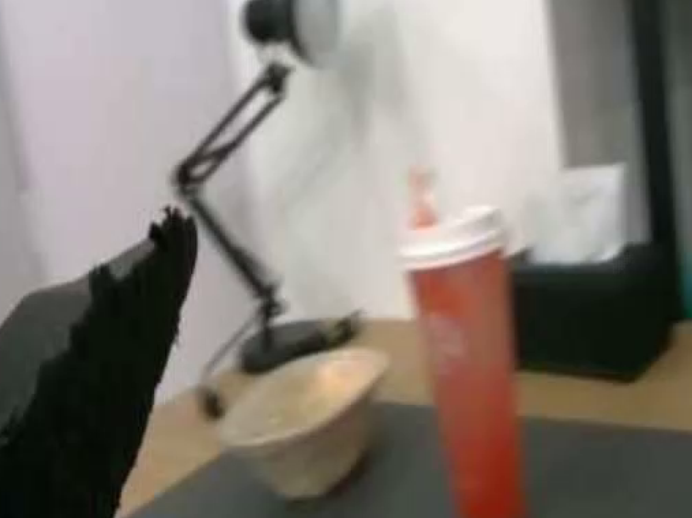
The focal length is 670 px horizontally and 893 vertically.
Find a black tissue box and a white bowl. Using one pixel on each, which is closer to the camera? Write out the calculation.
Black tissue box: at (591, 321), depth ≈ 75.1 cm
White bowl: at (300, 434), depth ≈ 57.5 cm
Depths: 57.5 < 75.1
Closer to the camera: white bowl
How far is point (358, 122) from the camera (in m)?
1.169
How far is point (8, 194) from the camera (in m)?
1.173
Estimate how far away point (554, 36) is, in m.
0.942
